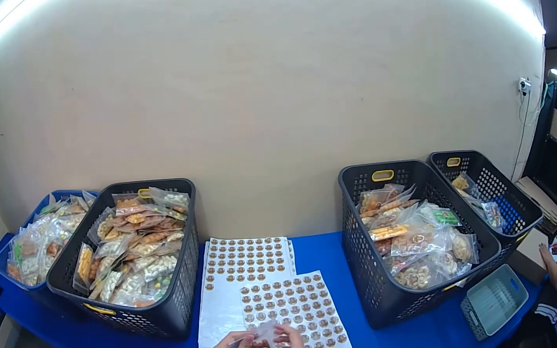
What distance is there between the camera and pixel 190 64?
66.8cm

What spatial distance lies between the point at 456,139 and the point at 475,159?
24.1 cm

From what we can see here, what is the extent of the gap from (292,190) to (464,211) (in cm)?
67.9

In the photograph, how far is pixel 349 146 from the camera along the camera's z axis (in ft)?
2.75

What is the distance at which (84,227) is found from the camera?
0.64 metres

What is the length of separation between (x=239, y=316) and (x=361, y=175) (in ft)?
2.25

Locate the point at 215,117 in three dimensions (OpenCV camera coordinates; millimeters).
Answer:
(-211, -190, 764)

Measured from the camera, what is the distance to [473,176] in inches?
37.68

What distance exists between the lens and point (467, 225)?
0.64 meters

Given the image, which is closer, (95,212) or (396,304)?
(396,304)

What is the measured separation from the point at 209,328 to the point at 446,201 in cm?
96.8

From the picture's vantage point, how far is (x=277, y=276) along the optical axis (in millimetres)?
855

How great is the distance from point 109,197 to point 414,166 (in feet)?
4.18

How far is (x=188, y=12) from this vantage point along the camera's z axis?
596mm

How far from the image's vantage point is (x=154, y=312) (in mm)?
432

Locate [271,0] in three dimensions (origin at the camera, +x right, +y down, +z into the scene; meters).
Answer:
(-0.009, -0.528, 0.588)

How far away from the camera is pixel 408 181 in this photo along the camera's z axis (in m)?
0.93

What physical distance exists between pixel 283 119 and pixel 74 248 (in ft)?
2.86

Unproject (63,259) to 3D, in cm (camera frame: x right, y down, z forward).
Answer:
(-69.3, 29.9, 50.6)
